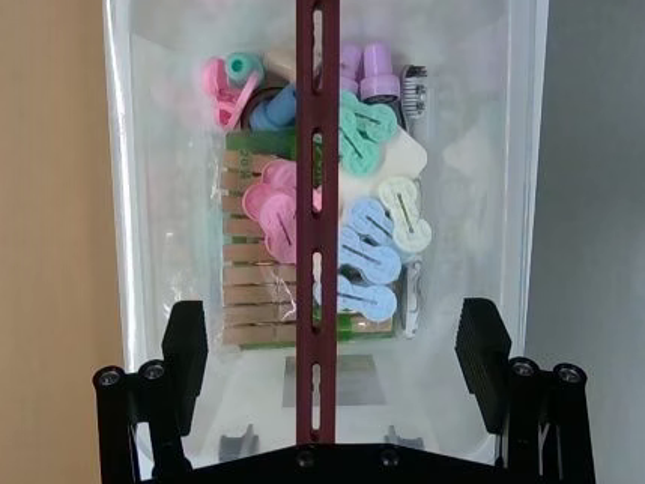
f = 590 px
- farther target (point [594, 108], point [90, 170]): Point [594, 108]
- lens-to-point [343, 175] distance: 15.5 inches
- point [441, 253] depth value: 16.5 inches
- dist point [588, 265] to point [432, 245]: 30.4 inches
